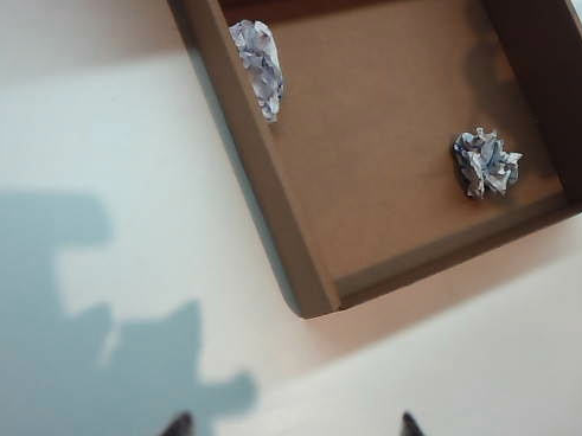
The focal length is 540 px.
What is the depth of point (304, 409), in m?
0.28
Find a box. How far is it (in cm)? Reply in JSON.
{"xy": [416, 39], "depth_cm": 35.6}
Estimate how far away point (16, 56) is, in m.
0.28
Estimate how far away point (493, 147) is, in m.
0.33
